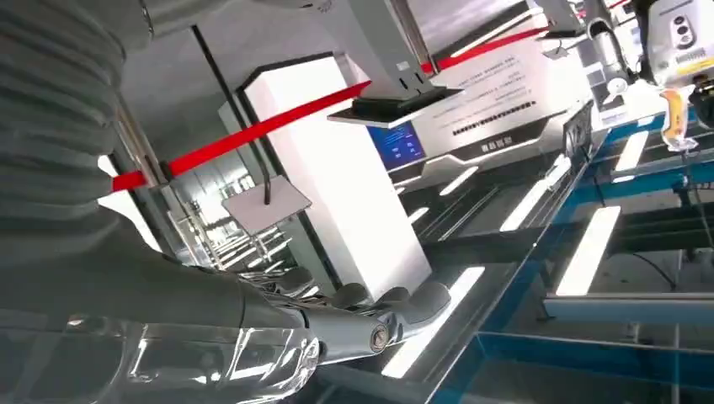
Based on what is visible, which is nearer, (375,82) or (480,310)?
(375,82)

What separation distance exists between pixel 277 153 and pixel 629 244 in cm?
309.9

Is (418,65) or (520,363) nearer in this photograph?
(418,65)

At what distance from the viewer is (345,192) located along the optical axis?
3.470m

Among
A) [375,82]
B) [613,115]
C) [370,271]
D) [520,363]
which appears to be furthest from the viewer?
[613,115]

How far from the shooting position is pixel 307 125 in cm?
338.2

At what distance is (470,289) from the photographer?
2.845m

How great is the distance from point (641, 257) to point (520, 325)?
1104 millimetres

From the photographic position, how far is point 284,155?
3.510 meters

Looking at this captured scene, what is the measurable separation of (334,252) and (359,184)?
2.293 ft

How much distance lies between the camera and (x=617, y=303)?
2.065 m

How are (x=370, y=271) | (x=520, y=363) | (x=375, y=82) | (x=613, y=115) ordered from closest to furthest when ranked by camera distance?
(x=375, y=82), (x=520, y=363), (x=370, y=271), (x=613, y=115)

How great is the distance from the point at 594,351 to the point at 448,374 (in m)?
0.797

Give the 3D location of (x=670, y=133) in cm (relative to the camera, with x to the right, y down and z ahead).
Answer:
(139.2, -32.0, 160.2)

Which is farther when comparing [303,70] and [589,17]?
[303,70]

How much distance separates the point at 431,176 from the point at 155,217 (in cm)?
416.7

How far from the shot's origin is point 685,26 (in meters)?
1.478

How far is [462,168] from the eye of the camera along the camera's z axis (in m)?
5.834

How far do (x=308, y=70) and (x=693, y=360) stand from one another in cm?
361.8

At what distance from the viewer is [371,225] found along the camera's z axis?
11.686 ft

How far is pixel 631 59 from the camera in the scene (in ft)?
5.662

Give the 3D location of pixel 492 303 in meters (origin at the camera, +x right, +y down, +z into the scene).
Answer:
(0.940, 0.684, 2.523)

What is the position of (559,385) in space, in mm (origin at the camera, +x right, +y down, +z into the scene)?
(1125, 1009, 2009)
